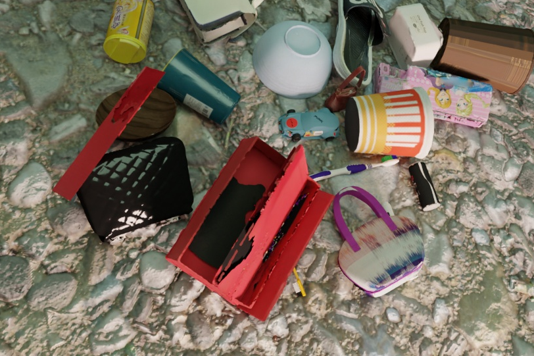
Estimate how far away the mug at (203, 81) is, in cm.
97.7
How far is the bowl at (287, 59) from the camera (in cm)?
107.1
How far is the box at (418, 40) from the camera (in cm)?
116.2
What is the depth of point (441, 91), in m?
1.098
